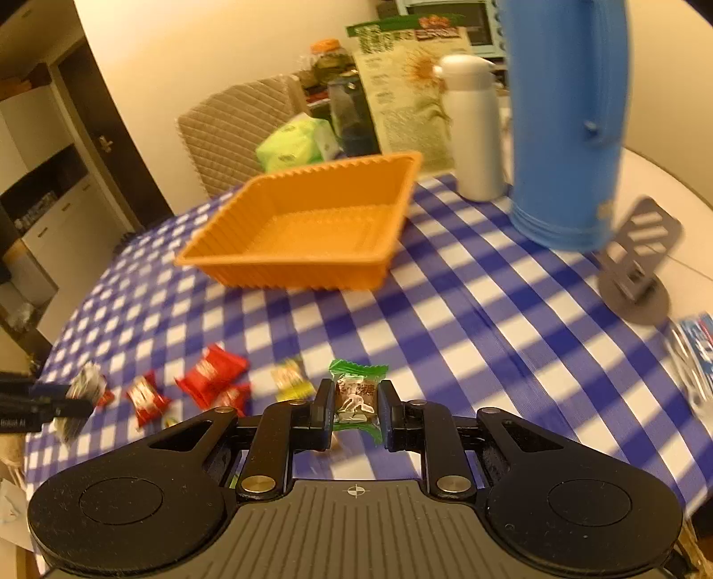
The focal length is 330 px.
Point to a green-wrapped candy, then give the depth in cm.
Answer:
(357, 397), 12.9 cm

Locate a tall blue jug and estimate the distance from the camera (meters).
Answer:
[566, 125], 0.212 meters

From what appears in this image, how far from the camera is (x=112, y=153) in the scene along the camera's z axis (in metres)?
2.25

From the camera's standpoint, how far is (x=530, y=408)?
8.18 inches

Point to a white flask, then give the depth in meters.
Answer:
(475, 129), 0.322 meters

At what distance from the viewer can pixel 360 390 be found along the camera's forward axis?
131mm

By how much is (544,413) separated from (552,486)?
18.3cm

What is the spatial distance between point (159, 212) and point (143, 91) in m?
2.12

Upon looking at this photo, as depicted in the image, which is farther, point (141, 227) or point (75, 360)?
point (141, 227)

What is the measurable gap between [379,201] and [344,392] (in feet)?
1.15

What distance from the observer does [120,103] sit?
957 mm

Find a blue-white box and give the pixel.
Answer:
(695, 352)

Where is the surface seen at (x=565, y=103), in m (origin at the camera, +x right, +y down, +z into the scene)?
(0.175, -0.171, 0.198)

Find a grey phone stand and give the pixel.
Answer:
(637, 267)

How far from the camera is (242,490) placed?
0.179 feet

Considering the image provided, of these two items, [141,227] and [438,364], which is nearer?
[438,364]

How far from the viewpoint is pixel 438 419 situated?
0.09m

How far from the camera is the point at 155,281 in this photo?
0.48m

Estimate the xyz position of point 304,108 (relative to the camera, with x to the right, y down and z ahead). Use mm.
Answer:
(-170, -663, 959)

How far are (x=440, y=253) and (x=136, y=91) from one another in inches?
57.35

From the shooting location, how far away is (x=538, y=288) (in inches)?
10.91

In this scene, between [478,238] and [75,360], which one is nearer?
[478,238]
